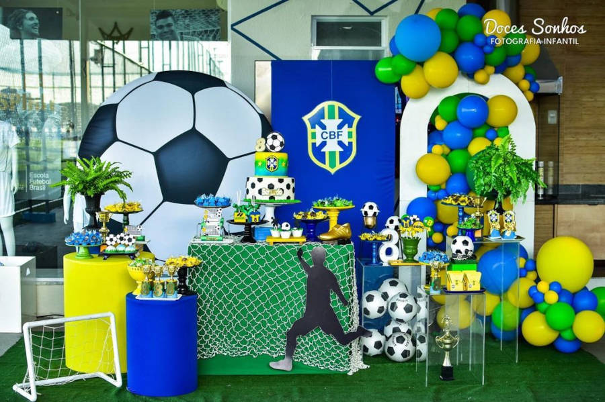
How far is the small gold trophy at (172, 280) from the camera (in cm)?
475.4
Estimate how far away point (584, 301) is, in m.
5.703
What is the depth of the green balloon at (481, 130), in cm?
625.0
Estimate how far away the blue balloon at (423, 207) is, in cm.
628.9
